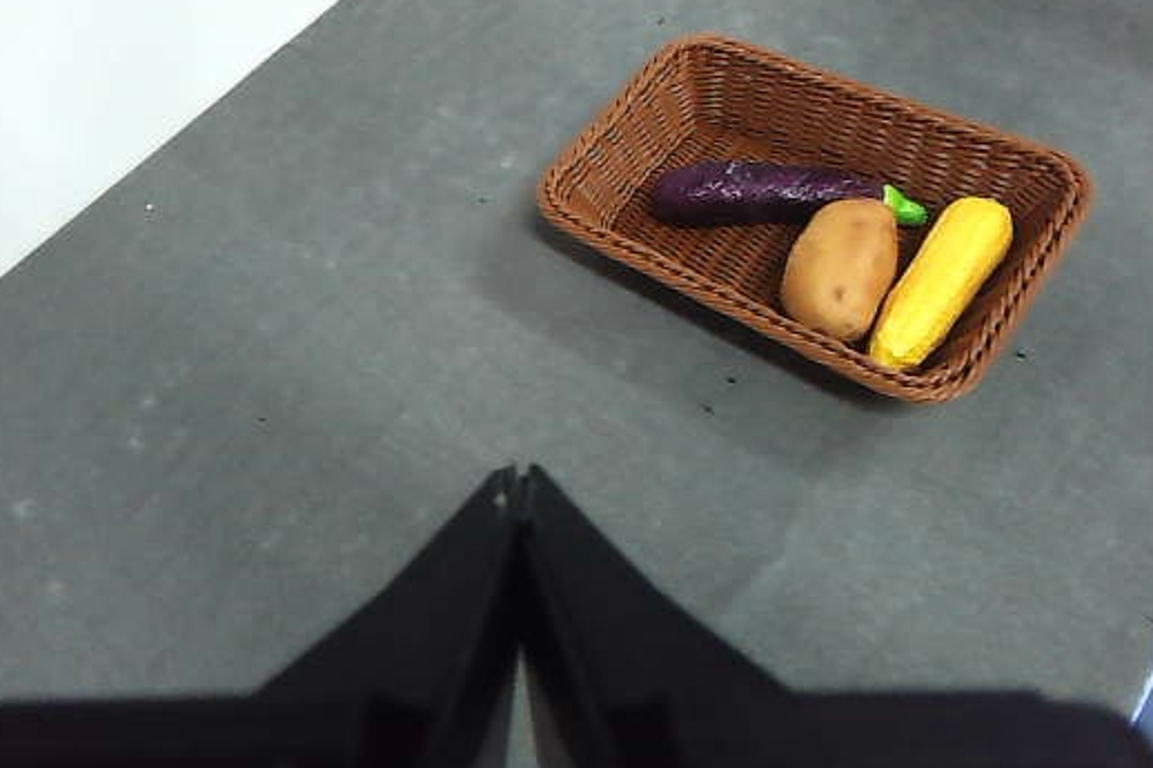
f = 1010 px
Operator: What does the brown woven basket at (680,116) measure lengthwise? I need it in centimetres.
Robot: 28.7 centimetres
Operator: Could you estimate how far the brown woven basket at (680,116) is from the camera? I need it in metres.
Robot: 0.725 metres
